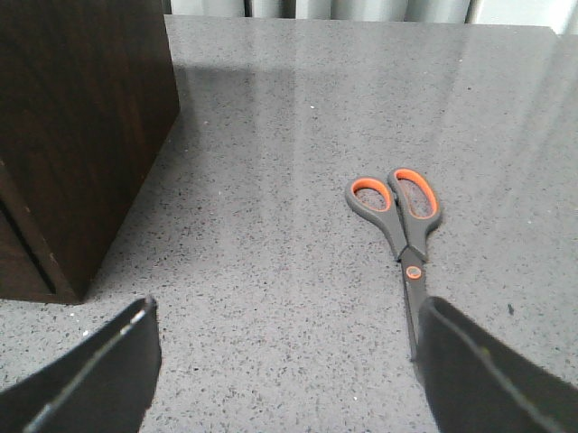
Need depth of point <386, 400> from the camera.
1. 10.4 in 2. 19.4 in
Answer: 1. 10.4 in
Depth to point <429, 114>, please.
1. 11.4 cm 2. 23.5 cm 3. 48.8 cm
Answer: 3. 48.8 cm
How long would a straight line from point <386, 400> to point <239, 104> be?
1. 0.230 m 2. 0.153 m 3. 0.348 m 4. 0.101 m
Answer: 3. 0.348 m
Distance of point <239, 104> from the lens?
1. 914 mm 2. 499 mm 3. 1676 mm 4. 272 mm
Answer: 2. 499 mm
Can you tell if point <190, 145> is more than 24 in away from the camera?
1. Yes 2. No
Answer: 2. No
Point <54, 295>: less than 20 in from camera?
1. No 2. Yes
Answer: 2. Yes
